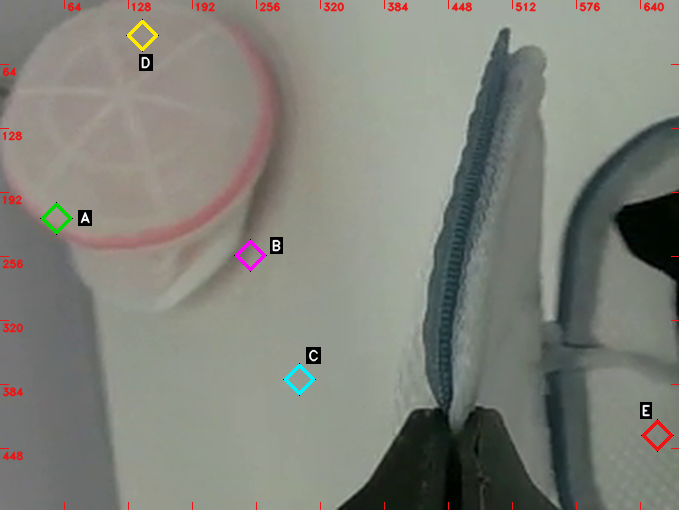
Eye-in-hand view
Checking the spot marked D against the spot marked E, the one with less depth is the spot marked E.
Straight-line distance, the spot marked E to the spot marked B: 30 centimetres.
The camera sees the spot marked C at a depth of 52 centimetres.
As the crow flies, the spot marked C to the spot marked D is 22 centimetres.
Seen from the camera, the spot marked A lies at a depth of 52 centimetres.
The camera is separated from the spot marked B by 57 centimetres.
